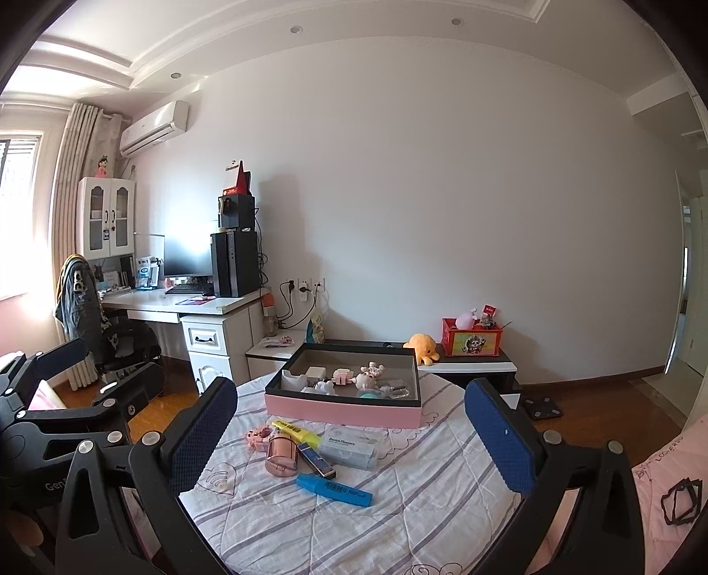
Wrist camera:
### i need the depth for the shallow pink box near [343, 409]
Report lengths in centimeters.
45

### Roughly how much farther back than the blue highlighter near [334, 489] is the surface at [402, 78]? Report lengths in centimeters.
105

### Please report the distance between the lens and the surface at [487, 189]. Report lengths in centimeters.
142

### Tell me which of the dark slim tube near [315, 460] and the surface at [289, 235] sits nearer to the lens.
dark slim tube near [315, 460]

### Distance of the orange plush octopus near [423, 345] from the lens? Report lengths in centimeters.
136

### Camera-to-white desk near [195, 311] range? Report lengths in centimeters.
126

### State how much farther from the camera the surface at [301, 117] is than the surface at [173, 310]. Report lengths in centimeters.
22

### Check which of the surface at [199, 449] and the surface at [298, 405] is farther from the camera.
surface at [298, 405]

